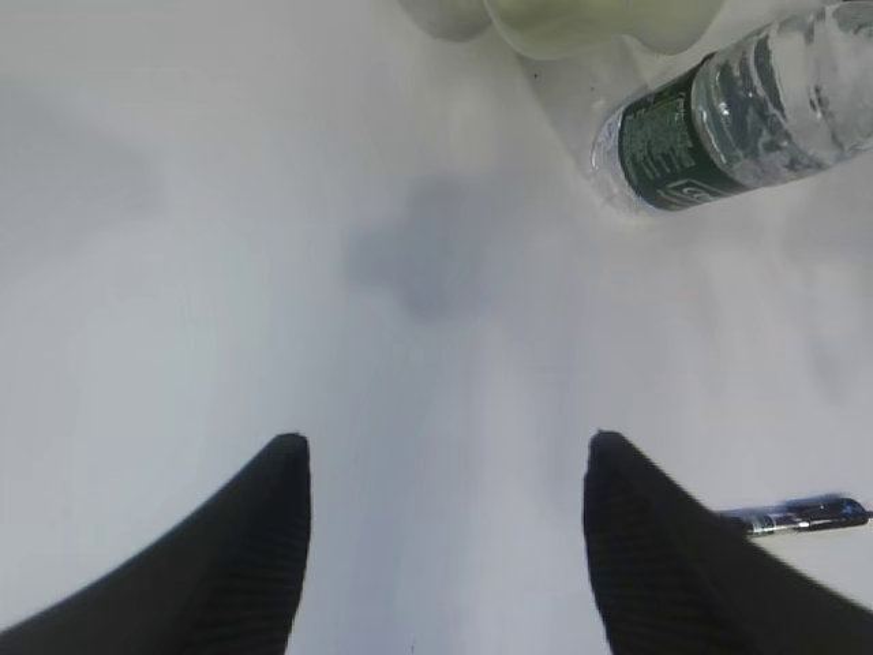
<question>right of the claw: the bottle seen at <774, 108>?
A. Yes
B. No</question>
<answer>A. Yes</answer>
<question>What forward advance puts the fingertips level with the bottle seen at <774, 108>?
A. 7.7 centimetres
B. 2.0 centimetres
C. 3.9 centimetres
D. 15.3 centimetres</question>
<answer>D. 15.3 centimetres</answer>
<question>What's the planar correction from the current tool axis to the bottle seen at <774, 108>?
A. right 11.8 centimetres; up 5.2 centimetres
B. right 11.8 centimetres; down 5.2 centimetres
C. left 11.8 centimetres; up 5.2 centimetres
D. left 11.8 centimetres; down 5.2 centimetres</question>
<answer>A. right 11.8 centimetres; up 5.2 centimetres</answer>
